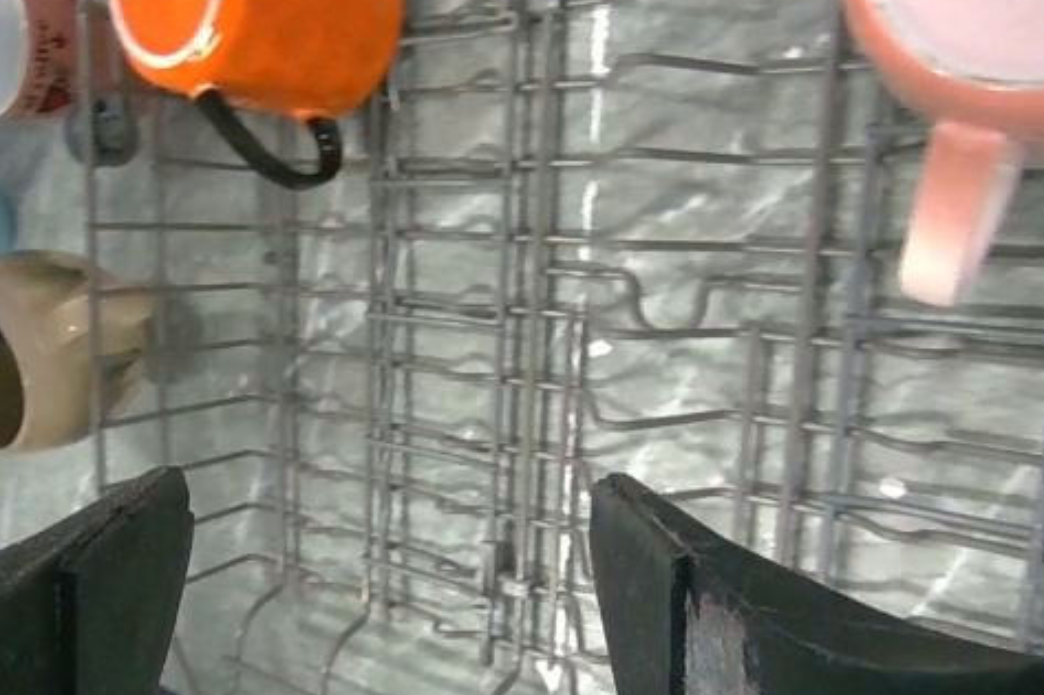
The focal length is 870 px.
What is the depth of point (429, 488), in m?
0.397
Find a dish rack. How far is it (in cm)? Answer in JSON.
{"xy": [599, 246], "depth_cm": 33.1}
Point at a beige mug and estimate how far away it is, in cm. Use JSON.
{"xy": [32, 400], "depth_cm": 39.6}
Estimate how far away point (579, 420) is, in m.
0.347
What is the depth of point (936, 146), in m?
0.189
